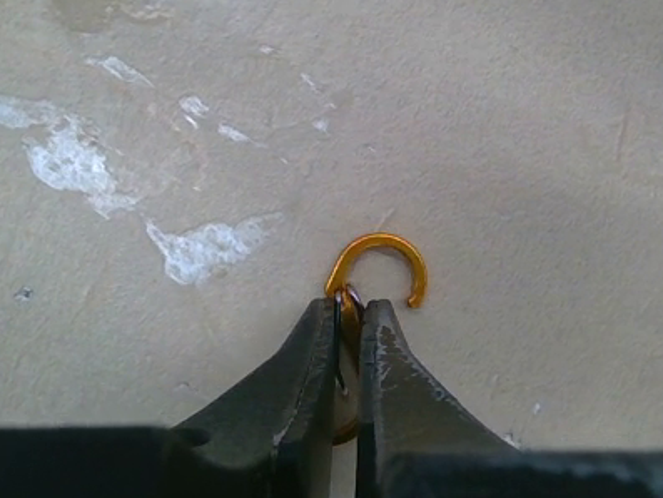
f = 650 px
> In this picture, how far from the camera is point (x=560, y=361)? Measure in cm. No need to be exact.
about 16 cm
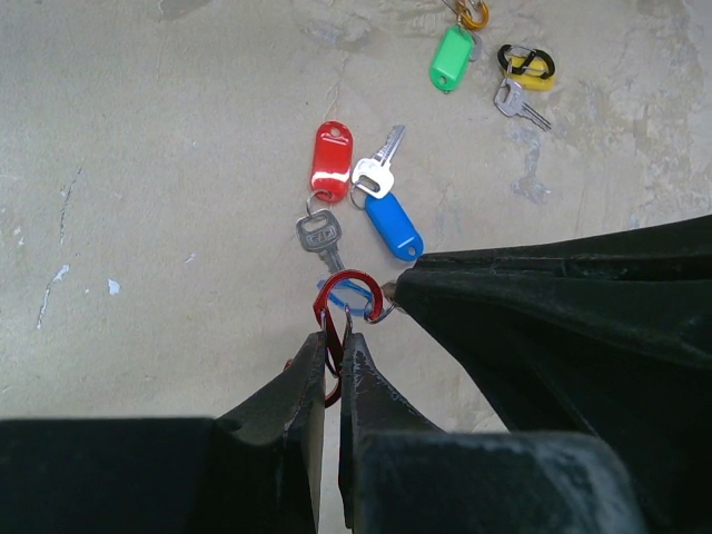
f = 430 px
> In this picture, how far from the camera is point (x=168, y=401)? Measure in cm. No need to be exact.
about 21 cm
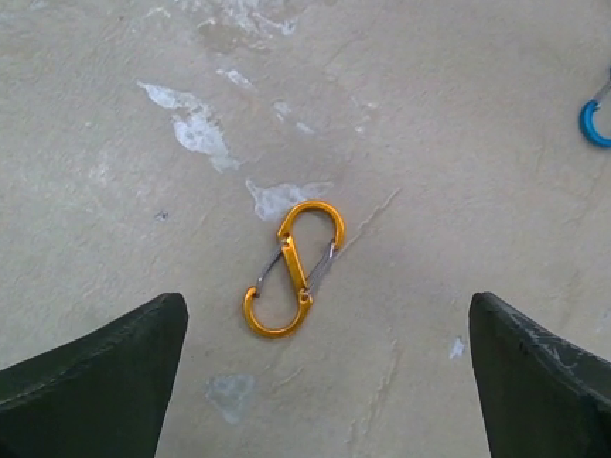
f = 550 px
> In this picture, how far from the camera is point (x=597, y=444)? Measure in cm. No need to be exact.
about 7 cm
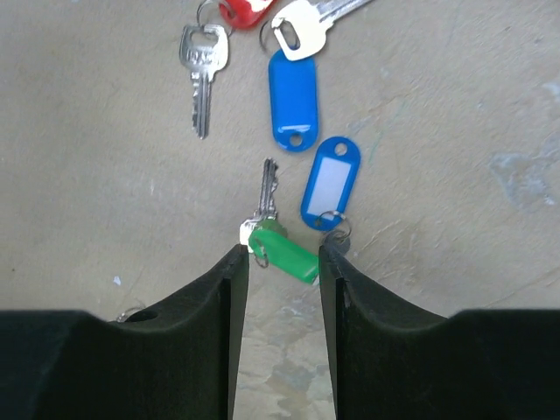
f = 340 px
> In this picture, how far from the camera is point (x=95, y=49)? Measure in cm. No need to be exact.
about 17 cm
